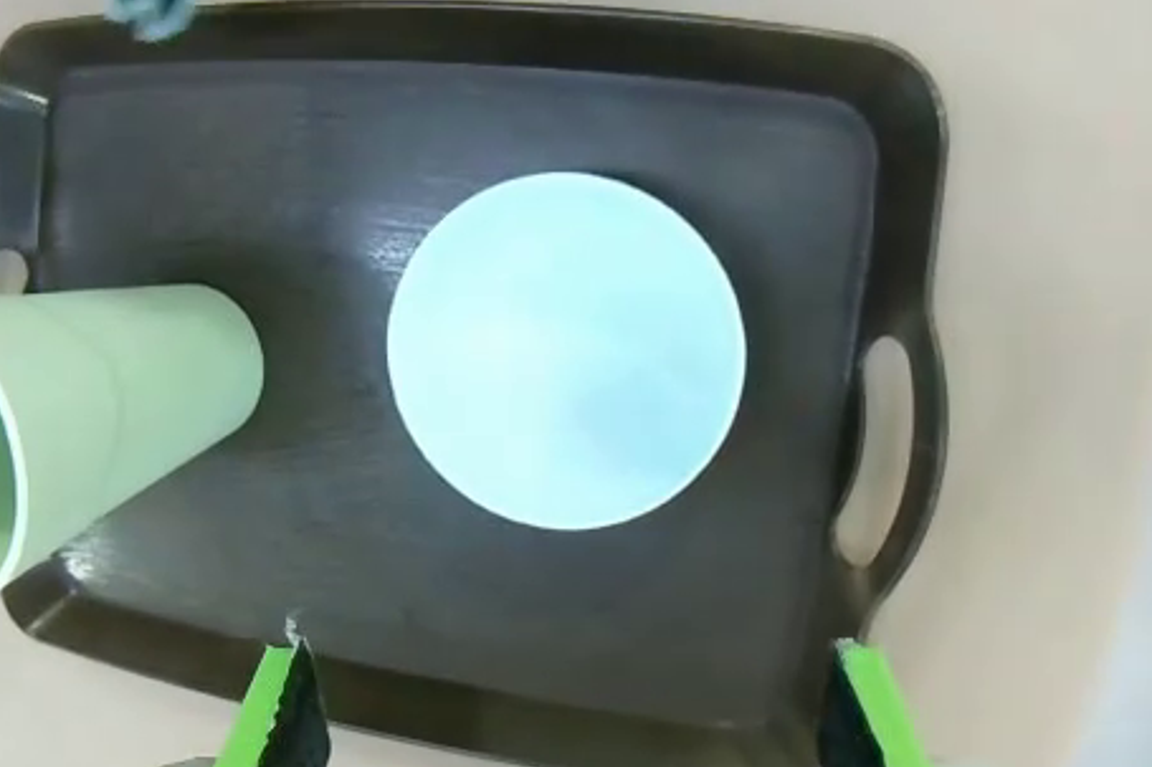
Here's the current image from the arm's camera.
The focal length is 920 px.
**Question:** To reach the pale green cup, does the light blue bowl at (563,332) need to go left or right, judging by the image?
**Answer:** Left

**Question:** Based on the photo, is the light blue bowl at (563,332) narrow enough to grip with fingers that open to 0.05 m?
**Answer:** No

